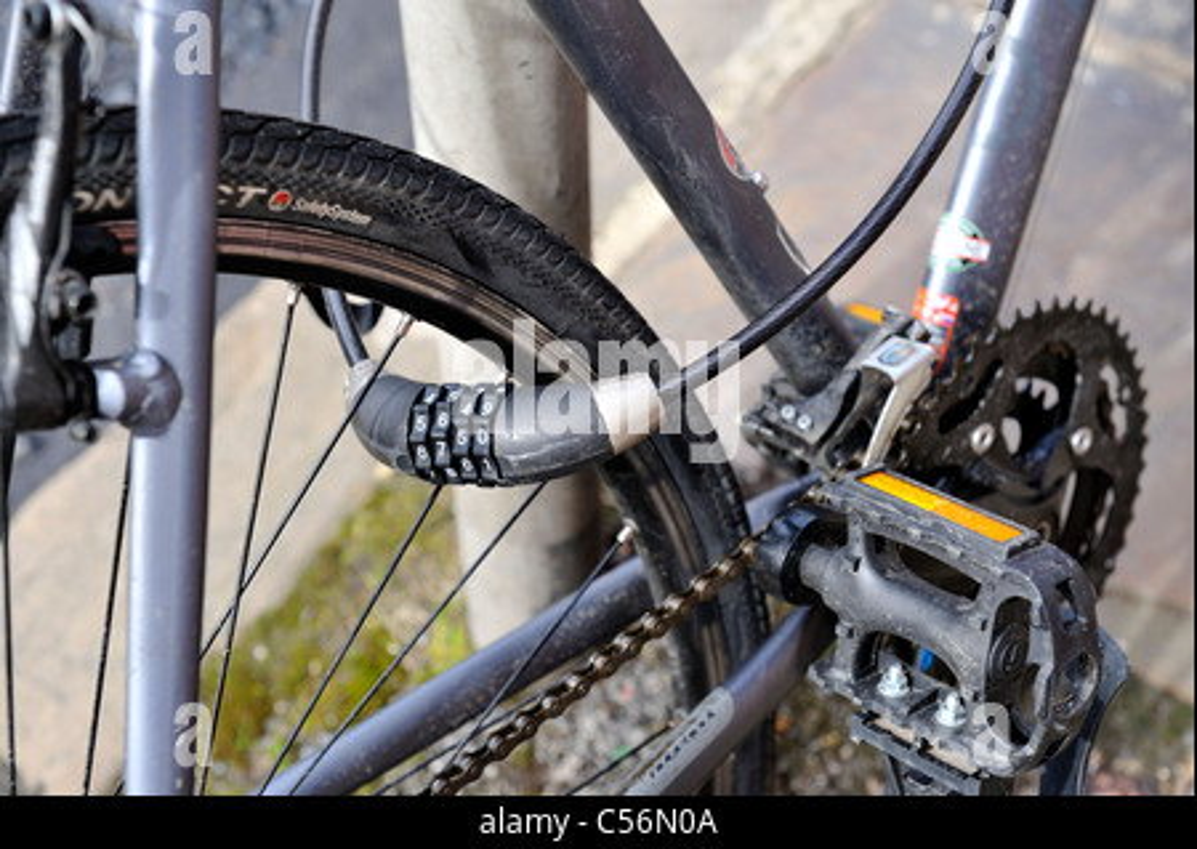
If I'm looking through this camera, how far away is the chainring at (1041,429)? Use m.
1.021m
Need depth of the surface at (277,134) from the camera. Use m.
0.780m
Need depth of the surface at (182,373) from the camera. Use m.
0.708m
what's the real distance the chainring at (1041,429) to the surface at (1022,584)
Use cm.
17.6cm
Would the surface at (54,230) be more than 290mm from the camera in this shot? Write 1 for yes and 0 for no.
1
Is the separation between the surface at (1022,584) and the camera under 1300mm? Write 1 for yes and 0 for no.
1
